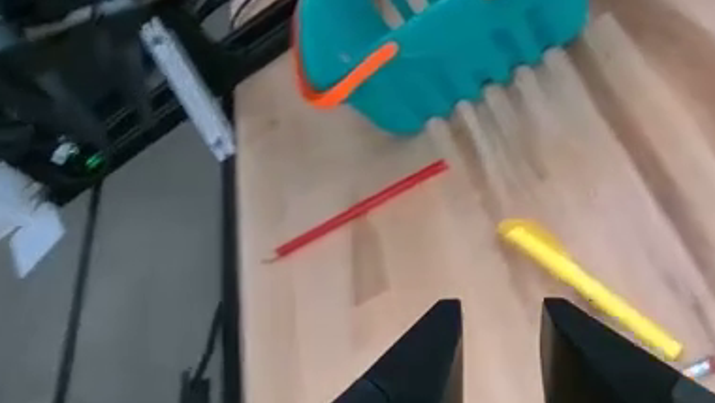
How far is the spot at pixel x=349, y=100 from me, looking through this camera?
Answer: ~17.7 inches
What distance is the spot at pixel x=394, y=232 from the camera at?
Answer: ~17.7 inches
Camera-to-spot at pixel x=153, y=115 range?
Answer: ~29.3 inches
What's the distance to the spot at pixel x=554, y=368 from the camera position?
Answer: ~3.6 inches
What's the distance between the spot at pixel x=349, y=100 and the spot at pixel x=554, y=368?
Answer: ~14.7 inches
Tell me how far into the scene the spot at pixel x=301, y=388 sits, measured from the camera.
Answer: ~16.7 inches
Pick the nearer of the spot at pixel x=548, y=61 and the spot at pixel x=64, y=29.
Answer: the spot at pixel x=64, y=29
